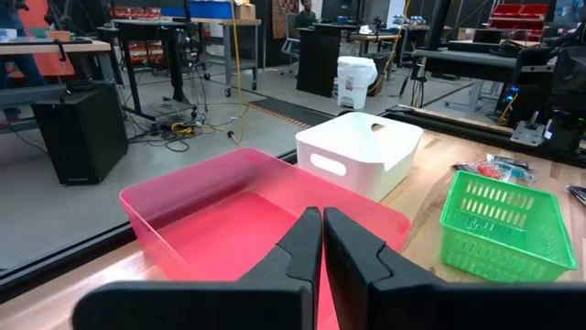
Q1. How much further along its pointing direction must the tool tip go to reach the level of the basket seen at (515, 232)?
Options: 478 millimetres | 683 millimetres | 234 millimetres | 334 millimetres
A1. 234 millimetres

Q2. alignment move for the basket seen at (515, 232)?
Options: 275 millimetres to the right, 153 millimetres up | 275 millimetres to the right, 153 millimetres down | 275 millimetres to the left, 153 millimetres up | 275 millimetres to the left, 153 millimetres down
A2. 275 millimetres to the right, 153 millimetres down

